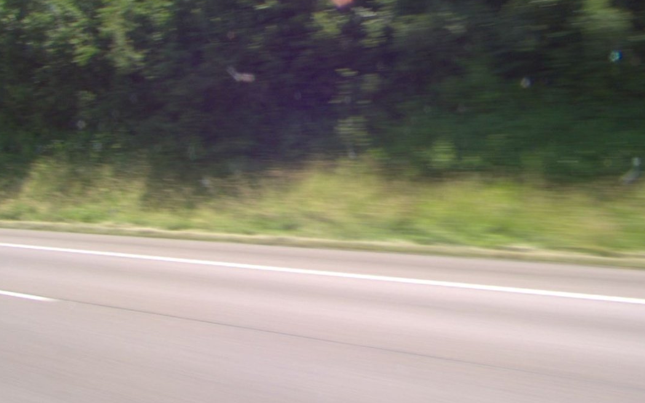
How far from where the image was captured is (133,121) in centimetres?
2830

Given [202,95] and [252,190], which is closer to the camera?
[252,190]

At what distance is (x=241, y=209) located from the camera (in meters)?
19.5

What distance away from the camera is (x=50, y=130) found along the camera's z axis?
31290mm

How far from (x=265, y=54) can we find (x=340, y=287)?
15.4m

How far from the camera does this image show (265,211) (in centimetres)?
1874

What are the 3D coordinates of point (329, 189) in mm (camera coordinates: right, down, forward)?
(214, -367, 18910)

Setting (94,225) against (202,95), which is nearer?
(94,225)

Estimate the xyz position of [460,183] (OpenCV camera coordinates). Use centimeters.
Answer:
(398, -52, 1758)

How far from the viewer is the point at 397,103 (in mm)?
21819

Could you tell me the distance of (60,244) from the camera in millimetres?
14236

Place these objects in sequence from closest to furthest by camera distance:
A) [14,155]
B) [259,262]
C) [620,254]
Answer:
[259,262]
[620,254]
[14,155]

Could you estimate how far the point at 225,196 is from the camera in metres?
20.7

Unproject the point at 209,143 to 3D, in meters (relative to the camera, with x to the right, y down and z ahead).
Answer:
(-4.68, -2.32, 24.88)

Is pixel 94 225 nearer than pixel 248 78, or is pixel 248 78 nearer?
pixel 94 225

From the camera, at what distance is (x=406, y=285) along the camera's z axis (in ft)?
29.2

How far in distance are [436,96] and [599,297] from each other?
553 inches

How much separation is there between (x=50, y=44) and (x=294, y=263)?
80.7ft

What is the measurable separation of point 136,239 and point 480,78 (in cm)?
1209

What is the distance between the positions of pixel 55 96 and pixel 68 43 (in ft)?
8.47

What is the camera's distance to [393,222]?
16.3 m

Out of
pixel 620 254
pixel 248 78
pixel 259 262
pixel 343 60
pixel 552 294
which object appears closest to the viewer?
pixel 552 294

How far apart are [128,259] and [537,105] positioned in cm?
1421
